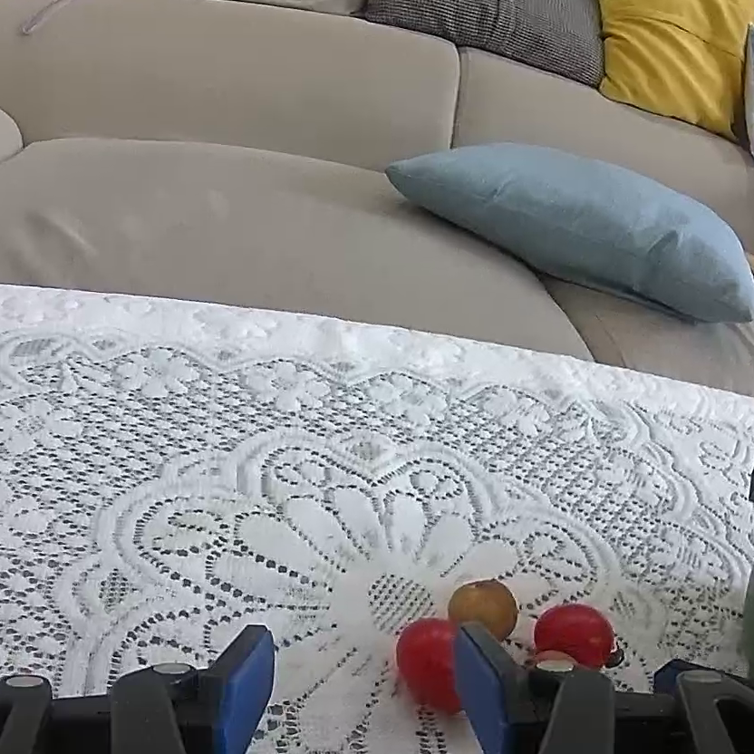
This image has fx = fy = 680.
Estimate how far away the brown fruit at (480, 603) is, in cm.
27.0
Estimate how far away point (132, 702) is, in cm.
9.2
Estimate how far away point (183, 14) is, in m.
0.94
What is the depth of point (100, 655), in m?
0.22
